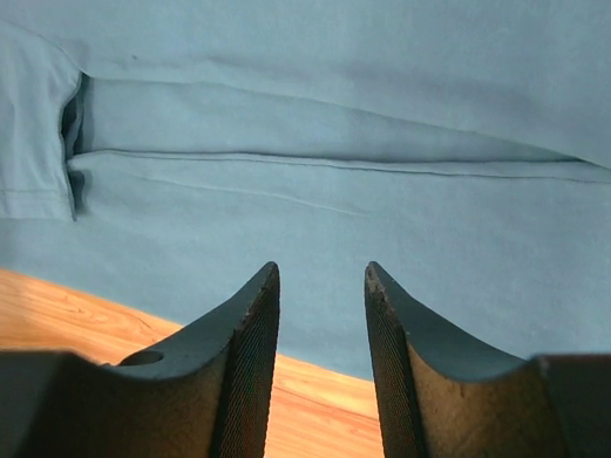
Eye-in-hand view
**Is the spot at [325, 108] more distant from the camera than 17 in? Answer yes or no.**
no

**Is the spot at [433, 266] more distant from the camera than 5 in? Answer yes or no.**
yes

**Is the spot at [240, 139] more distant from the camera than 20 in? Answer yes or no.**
no

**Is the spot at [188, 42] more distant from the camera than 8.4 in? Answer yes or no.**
yes

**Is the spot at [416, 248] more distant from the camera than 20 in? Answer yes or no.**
no

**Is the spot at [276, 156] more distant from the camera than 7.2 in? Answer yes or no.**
yes

